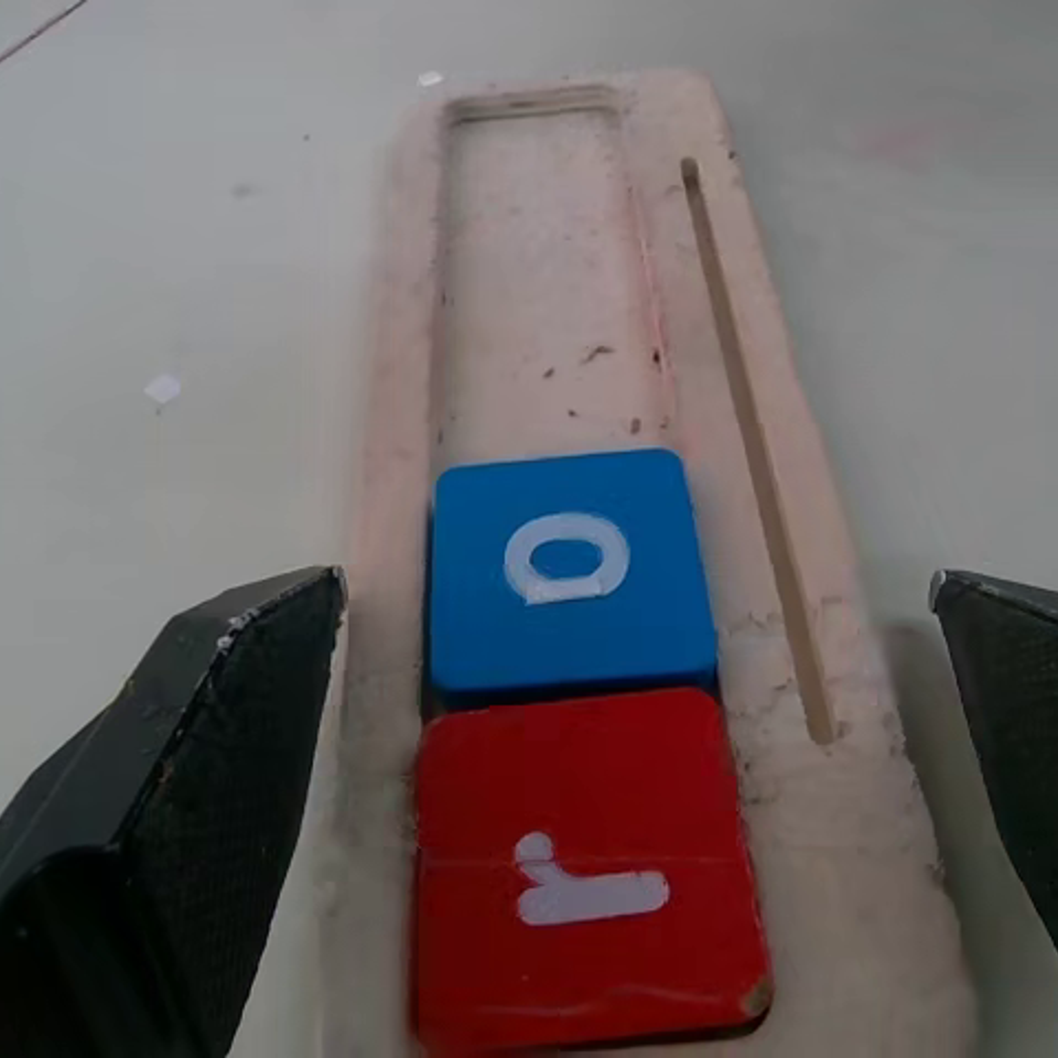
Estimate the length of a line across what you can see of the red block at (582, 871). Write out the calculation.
Real size ≈ 3.1 cm
Edge pixels: (415, 889), (746, 854)
Size in pixels = √((746 − 415)² + (889 − 854)²) = 333 px
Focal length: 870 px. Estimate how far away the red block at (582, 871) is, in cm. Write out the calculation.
Distance = focal length × real size / size in pixels = 870 × 3.1 / 333 = 8.1 cm
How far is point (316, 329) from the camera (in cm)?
14.3
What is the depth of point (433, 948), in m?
0.08
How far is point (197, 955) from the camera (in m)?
0.07
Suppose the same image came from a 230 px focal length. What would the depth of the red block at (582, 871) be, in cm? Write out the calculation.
Distance = focal length × real size / size in pixels = 230 × 3.1 / 333 = 2.1 cm
